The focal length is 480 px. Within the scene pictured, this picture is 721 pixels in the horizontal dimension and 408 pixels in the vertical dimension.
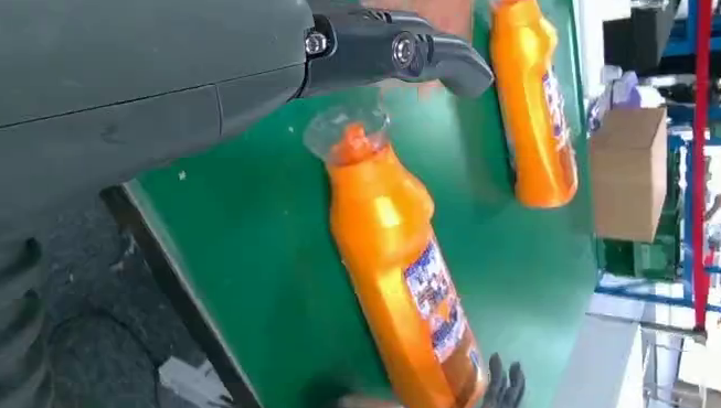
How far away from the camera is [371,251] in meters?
0.329

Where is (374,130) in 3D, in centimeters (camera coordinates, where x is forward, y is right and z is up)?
(31.6, 1.0, 4.9)

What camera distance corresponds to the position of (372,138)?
0.314 metres

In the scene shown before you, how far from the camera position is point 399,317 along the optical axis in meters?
0.351

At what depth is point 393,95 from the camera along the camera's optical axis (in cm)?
40.2

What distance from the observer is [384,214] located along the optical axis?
321mm

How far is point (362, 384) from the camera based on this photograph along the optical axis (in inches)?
15.72

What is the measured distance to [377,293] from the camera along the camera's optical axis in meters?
0.346

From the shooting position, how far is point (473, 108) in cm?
51.9

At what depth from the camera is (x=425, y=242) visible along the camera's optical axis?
34.5 centimetres
